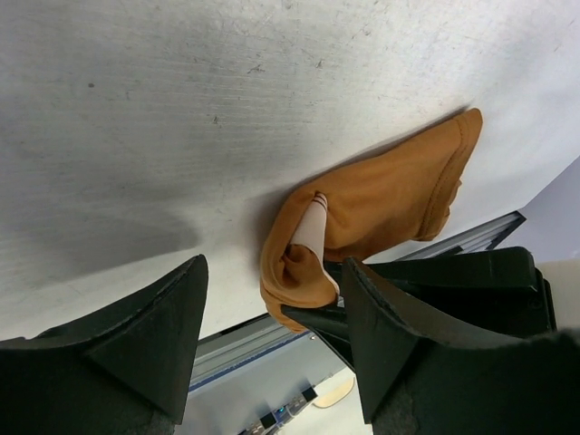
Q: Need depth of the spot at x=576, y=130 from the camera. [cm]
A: 39.1
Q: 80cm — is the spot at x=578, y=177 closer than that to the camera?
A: yes
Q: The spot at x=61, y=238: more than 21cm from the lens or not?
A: no
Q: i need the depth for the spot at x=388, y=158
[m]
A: 0.185
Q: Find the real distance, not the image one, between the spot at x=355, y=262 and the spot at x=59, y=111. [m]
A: 0.103
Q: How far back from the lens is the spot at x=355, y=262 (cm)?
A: 13.3
